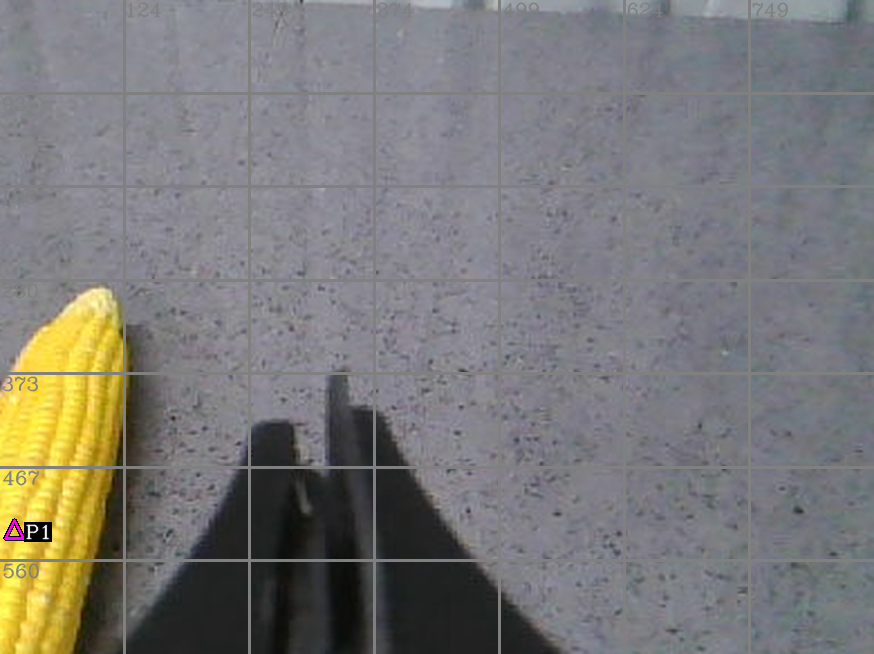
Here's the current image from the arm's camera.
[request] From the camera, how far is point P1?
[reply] The camera is 32.4 cm from point P1.
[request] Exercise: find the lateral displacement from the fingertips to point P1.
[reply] Just about 8.8 cm to the left.
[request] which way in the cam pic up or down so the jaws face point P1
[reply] Down, in the camera frame.
